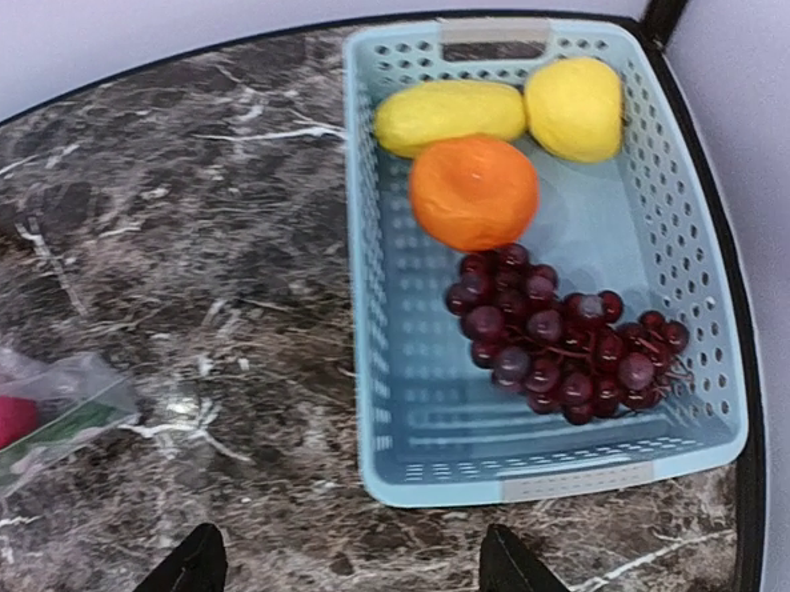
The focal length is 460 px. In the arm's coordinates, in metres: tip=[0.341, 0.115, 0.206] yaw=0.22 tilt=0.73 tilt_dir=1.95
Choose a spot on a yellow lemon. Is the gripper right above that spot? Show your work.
Yellow lemon: at (572, 96)
Going straight down, the gripper lands at: (388, 494)
Gap right in the image ≈ 0.131 m
Gap up in the image ≈ 0.234 m
Image right, in the arm's axes = (cos(yaw), sin(yaw)) = (cos(0.22), sin(0.22)) = (0.976, 0.218)
Image up, in the arm's axes = (-sin(yaw), cos(yaw)) = (-0.218, 0.976)
Move = gap right * image right + gap up * image up = 0.131 * (0.976, 0.218) + 0.234 * (-0.218, 0.976) = (0.077, 0.257) m
Goal = tip + move = (0.341, 0.115) + (0.077, 0.257) = (0.418, 0.372) m
Length of the move = sqrt(0.077^2 + 0.257^2) = 0.268 m
Lined up (within 0.02 m)? 0.268 >= 0.02, so no
